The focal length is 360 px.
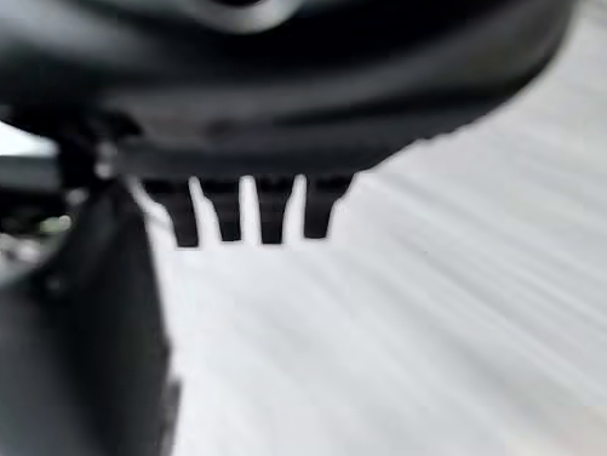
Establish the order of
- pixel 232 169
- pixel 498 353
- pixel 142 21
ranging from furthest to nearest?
pixel 498 353 → pixel 232 169 → pixel 142 21

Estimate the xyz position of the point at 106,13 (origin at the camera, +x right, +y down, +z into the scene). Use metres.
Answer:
(-0.028, -0.030, 0.050)

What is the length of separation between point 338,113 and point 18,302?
63mm

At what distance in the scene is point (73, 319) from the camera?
2.51 inches

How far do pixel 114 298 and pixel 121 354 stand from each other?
0.01 meters

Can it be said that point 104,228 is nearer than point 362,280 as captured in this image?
Yes

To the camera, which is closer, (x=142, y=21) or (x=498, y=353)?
(x=142, y=21)

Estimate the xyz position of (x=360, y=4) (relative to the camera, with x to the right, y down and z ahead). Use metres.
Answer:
(0.007, -0.030, 0.051)

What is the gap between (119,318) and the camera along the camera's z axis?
2.94 inches

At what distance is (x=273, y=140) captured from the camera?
0.07m

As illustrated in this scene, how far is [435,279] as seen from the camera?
58.5 centimetres

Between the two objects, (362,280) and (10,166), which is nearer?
(10,166)

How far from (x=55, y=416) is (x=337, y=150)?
0.266 feet

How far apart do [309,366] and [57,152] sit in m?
0.61

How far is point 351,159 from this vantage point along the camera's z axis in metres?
0.08

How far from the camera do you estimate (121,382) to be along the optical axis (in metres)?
0.08

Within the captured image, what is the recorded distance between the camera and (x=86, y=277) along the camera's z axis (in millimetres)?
65

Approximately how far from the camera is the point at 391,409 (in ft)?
1.85

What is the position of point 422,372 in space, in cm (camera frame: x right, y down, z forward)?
(17.8, 21.9, 56.1)

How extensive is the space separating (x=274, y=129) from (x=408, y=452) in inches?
24.26

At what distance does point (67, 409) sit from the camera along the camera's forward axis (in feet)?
0.24

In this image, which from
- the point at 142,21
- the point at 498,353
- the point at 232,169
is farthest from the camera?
the point at 498,353

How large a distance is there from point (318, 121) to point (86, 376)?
68 millimetres
